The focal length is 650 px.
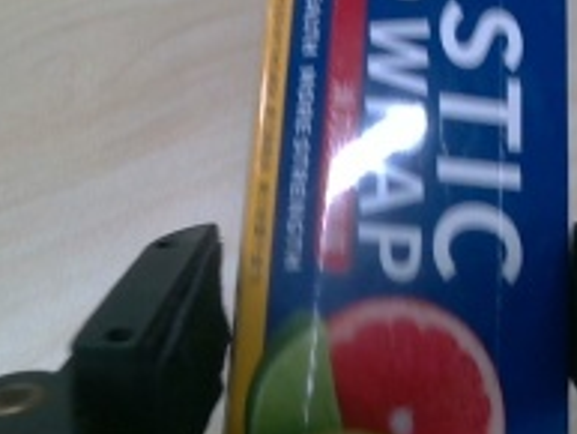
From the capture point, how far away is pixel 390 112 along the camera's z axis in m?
0.088

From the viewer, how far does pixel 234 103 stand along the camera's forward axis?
0.153 m

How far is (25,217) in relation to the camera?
0.147 meters

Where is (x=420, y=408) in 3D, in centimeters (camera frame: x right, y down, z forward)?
(1.6, 2.4, 7.9)

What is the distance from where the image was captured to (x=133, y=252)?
0.146 metres

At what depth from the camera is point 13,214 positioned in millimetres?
148

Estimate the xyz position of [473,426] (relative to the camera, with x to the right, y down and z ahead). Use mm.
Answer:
(23, 26, 79)

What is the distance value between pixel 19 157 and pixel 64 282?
31 millimetres

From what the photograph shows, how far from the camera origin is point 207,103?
153 mm

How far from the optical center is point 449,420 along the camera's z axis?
7.9 centimetres

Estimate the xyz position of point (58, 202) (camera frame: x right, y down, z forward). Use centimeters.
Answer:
(-5.1, -0.3, 14.8)

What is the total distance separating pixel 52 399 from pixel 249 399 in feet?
0.083

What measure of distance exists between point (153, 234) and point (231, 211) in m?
0.018

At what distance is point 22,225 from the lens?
14.7 cm

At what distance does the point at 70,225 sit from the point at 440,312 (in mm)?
95

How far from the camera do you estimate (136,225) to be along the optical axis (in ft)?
0.483

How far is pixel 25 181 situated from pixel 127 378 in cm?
9.5
